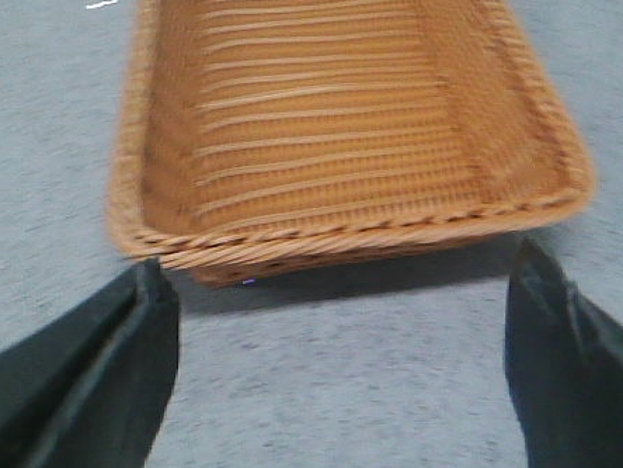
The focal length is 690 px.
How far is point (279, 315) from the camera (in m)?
0.364
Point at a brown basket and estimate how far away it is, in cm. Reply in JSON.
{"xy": [340, 99], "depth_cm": 47.0}
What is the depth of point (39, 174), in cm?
43.1
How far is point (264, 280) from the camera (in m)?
0.378
